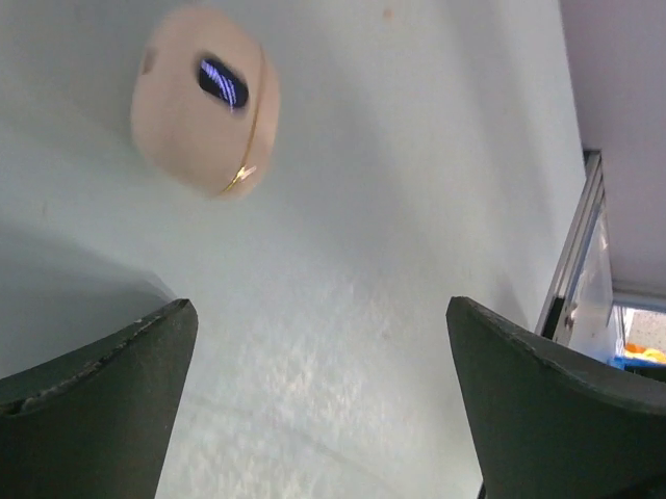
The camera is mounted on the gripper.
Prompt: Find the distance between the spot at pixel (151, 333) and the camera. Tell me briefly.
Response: Roughly 0.116 metres from the viewpoint.

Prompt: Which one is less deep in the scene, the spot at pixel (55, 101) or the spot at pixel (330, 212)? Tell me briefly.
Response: Closer: the spot at pixel (55, 101)

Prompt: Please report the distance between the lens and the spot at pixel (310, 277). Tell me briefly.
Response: Roughly 0.196 metres.

